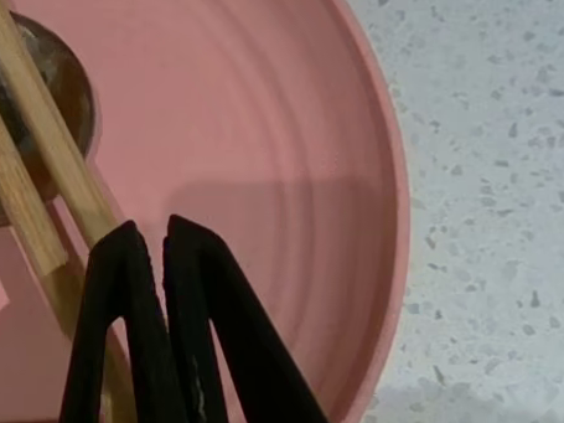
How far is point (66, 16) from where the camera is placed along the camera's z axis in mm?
200

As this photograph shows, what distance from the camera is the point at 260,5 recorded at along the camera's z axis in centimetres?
21.0

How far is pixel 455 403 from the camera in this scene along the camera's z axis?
0.20 metres

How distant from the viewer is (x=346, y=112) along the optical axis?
0.653ft

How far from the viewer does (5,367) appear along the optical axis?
0.16m

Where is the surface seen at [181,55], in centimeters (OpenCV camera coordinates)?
(-2.6, -3.9, 20.5)

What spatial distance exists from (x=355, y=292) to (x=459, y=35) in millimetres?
98

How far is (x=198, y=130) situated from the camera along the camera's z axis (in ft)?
0.65

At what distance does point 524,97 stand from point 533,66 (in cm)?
1.1

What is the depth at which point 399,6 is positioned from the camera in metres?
0.24

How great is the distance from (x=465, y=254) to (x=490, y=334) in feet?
0.07

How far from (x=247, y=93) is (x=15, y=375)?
89 mm

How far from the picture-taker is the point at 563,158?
24.0 cm

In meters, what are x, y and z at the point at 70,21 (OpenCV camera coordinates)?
(-0.053, -0.047, 0.200)

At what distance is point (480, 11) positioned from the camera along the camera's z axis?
253mm

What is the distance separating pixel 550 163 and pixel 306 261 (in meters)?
0.08

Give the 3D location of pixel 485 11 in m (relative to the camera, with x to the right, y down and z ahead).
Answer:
(0.054, -0.056, 0.254)

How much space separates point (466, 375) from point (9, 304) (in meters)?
0.11
